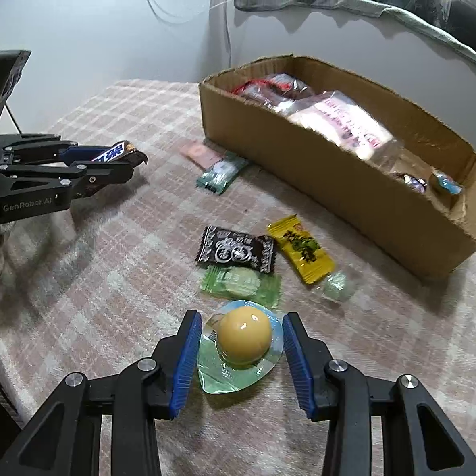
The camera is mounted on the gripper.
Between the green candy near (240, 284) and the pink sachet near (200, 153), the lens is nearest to the green candy.
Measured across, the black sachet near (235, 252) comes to 0.023 metres.
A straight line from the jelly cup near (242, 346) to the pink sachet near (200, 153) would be 0.177 metres long.
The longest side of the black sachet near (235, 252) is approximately 0.050 metres.
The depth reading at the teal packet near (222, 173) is 0.200 metres.
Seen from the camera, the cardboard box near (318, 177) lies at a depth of 0.164 metres.
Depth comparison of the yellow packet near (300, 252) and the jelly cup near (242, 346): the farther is the yellow packet.
